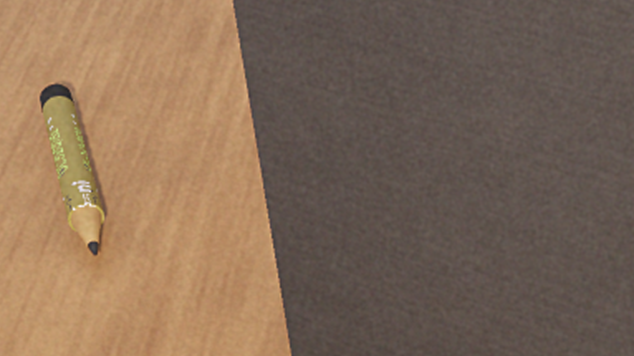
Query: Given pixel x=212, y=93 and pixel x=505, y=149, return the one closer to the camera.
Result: Pixel x=505, y=149 is nearer.
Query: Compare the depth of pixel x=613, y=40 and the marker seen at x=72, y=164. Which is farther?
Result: The marker seen at x=72, y=164 lies farther out.
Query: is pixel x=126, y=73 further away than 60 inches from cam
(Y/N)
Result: N.
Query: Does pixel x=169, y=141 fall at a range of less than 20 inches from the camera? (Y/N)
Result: N.
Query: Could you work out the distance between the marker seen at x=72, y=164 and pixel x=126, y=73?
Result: Estimated: 4 inches.
